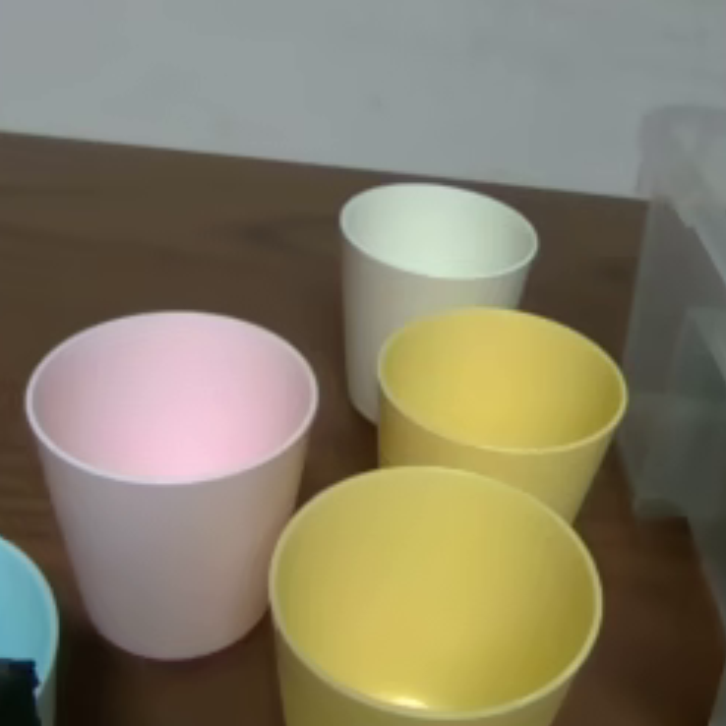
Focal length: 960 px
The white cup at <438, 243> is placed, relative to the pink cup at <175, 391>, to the right in this shot.
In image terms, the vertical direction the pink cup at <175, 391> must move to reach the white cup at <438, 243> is up.
